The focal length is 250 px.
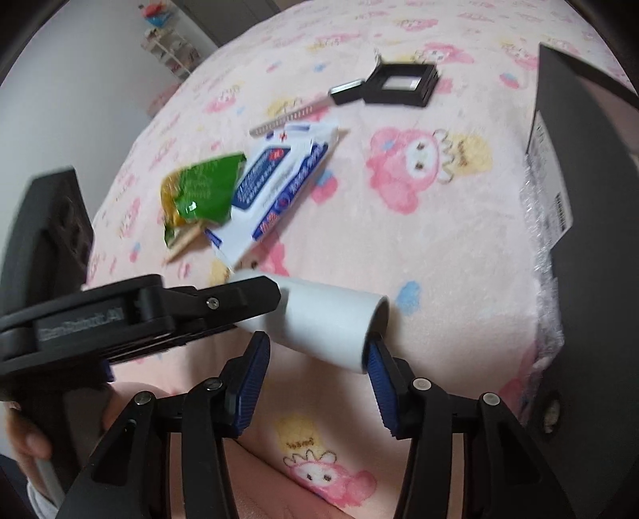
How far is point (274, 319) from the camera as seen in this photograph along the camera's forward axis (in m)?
0.134

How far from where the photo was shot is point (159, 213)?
29.4 cm

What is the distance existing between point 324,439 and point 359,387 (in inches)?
1.91

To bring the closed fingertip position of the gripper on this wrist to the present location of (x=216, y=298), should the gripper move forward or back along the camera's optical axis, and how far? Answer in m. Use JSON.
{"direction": "back", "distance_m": 0.029}

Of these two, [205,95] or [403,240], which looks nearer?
[403,240]

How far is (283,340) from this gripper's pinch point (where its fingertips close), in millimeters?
20

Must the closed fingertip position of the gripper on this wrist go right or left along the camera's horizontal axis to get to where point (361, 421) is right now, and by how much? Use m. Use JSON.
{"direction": "right", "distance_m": 0.027}

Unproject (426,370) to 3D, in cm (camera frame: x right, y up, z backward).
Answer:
(6.2, -5.5, -12.1)

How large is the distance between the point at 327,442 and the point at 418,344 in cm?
9.1

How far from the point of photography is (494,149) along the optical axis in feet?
0.434

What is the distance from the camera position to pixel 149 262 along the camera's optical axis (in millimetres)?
271

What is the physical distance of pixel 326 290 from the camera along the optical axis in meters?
0.129

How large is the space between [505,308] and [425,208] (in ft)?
0.268

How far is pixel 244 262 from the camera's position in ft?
0.673

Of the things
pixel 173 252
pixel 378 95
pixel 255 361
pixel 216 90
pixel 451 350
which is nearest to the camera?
pixel 255 361

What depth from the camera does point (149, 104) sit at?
1.381 meters

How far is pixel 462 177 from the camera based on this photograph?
0.139 metres

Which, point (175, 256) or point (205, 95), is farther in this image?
point (205, 95)

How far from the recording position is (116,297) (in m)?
0.057

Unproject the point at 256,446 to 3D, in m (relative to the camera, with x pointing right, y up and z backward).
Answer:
(-0.049, -0.143, -0.162)

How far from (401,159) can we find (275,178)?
4.21 inches

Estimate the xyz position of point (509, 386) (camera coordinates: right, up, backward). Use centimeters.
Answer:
(10.8, -6.4, -9.5)

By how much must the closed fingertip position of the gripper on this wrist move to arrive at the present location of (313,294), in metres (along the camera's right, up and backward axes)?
(-0.002, 0.025, 0.000)

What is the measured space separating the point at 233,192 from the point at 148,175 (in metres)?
0.317

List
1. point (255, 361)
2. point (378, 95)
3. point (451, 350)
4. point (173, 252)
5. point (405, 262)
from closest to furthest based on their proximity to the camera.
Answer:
point (255, 361), point (451, 350), point (405, 262), point (378, 95), point (173, 252)

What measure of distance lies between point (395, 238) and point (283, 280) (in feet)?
0.246

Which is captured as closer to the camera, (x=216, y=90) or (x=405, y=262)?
(x=405, y=262)
